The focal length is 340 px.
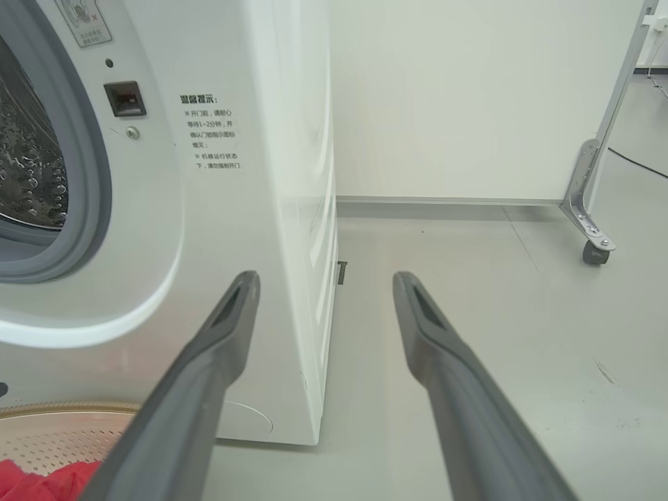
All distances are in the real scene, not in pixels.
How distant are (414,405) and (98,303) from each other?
1.471 feet

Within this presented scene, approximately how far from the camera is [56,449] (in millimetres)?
382

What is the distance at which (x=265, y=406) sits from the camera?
1.252ft

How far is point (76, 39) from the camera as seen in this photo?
0.628 feet

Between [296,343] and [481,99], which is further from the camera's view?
[481,99]

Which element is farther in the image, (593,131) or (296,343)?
(593,131)

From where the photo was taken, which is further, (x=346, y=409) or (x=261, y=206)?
(x=346, y=409)

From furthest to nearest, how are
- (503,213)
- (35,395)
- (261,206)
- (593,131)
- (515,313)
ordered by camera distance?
(503,213) → (593,131) → (515,313) → (35,395) → (261,206)

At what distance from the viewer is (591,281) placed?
29.35 inches

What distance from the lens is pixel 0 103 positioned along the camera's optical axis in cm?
51.3

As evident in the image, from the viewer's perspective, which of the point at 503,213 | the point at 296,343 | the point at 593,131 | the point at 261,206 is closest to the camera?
the point at 261,206

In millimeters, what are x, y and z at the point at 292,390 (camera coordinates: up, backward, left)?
(-150, -357, 46)

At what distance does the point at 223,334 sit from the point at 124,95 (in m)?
0.203

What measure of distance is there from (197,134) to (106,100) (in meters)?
0.069

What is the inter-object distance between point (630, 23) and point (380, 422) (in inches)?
32.51

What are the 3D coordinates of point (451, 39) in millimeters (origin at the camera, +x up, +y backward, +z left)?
(401, -683, -220)

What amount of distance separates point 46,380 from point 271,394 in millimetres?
279

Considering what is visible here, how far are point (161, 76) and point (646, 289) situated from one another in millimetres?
925

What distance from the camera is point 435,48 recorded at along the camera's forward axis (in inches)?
27.35

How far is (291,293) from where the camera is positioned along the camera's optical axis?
27.7 cm

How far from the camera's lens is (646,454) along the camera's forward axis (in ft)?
1.471

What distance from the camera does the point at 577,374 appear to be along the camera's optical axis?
55.9 centimetres

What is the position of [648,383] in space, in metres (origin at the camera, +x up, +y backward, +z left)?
(-0.210, -0.540, -0.500)
